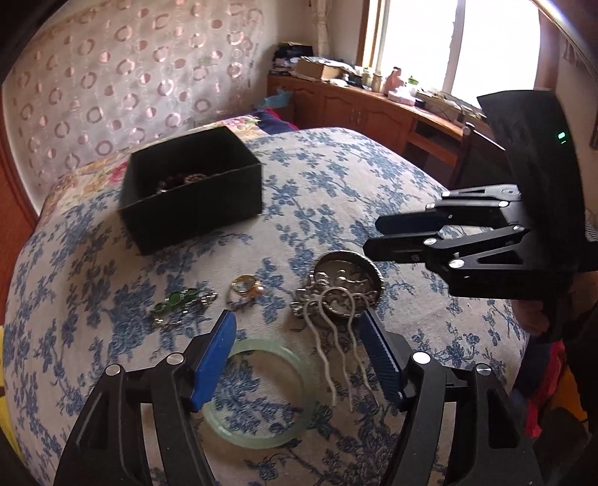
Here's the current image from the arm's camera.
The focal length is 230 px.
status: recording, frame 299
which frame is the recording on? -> frame 299
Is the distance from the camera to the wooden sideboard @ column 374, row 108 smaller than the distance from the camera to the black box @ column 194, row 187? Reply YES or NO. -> NO.
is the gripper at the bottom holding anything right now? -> it doesn't look like it's gripping anything, its jaws are open over the pale green ring.
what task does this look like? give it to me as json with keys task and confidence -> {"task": "sorting jewelry, probably into or out of the black box", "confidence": "medium"}
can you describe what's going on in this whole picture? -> a few pieces of jewelry and a black open box sit on a surface covered in blue and white floral cloth. two black grippers are in view, one at the bottom with blue pads and another on the right with a hand by it. behind them there's a wooden cabinet with clutter on top and a bright window.
